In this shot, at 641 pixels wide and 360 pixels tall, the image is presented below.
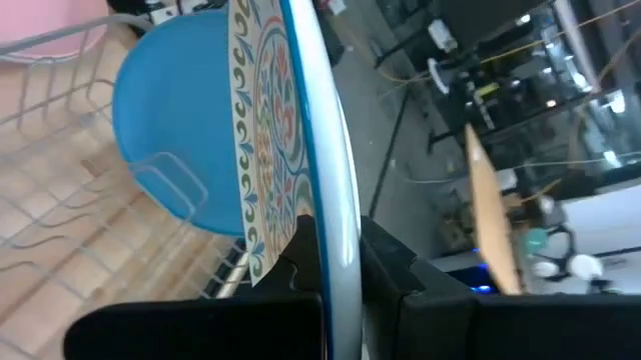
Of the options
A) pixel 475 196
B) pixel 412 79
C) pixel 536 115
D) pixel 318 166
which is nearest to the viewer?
pixel 318 166

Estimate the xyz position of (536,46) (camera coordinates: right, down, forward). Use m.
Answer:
(2.317, -1.392, 3.442)

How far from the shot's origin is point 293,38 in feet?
0.255

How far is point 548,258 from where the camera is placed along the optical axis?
2813mm

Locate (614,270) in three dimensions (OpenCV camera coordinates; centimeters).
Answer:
(270.8, 86.0, 296.2)

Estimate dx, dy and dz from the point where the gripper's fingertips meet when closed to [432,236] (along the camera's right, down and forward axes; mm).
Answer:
(1121, 578, 3151)

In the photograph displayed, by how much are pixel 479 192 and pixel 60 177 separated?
275.9cm

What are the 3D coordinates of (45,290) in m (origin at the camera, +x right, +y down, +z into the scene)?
(-0.259, 0.108, 0.306)

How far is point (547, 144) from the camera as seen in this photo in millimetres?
3439

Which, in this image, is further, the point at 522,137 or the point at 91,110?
the point at 522,137

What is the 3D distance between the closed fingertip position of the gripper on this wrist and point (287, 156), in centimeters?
4.3

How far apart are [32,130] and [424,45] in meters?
4.386

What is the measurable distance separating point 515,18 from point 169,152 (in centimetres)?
419.5

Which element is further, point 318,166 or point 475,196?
point 475,196

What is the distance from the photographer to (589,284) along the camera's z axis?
104.91 inches

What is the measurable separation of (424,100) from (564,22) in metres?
1.646

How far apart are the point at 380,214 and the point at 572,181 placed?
2157mm

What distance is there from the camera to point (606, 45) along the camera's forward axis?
10.580 ft

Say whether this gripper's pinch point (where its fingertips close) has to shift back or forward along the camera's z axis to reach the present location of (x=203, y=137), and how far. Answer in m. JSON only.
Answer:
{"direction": "forward", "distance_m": 0.280}

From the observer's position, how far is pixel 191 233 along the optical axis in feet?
1.455

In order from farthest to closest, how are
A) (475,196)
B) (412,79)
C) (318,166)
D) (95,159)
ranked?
(412,79), (475,196), (95,159), (318,166)

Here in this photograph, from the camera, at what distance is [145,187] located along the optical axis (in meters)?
0.398

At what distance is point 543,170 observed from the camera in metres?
3.359

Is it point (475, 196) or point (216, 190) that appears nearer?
point (216, 190)

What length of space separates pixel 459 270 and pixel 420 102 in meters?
2.524

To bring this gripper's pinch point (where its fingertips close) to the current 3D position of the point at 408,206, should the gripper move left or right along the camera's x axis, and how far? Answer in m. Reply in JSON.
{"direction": "right", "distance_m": 0.829}

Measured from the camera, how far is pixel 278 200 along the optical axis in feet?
0.499
